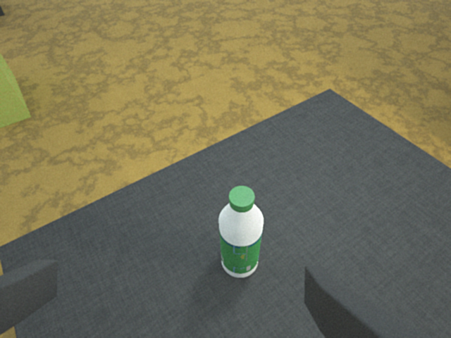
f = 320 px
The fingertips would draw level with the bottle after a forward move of 252 millimeters.
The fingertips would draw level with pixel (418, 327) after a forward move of 303 millimeters.
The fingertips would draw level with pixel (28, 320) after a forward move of 308 millimeters.
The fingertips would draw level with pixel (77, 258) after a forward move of 368 millimeters.
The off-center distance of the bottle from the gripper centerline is 34 millimeters right.
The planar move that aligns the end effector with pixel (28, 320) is 267 millimeters left and 167 millimeters down.
